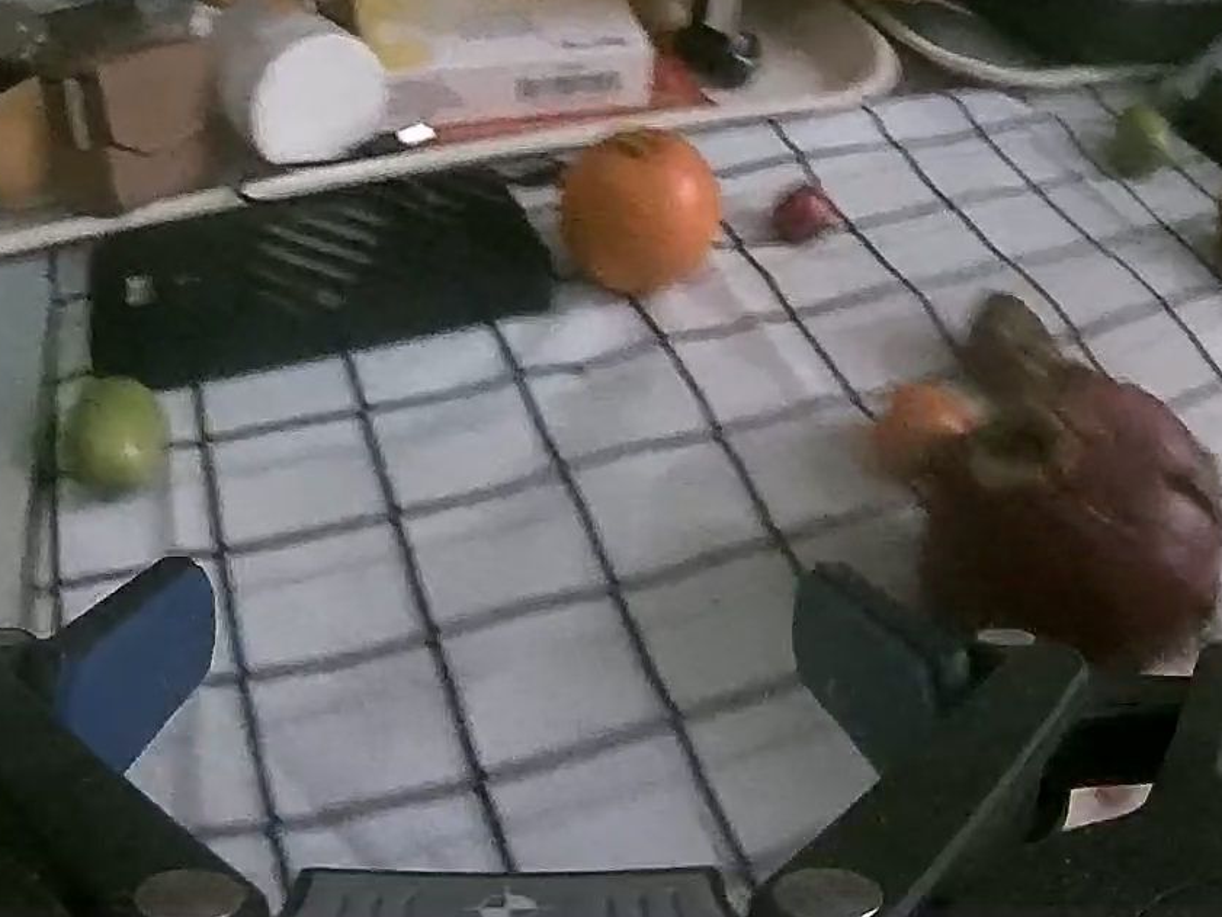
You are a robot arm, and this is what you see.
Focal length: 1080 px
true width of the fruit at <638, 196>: 0.05 m
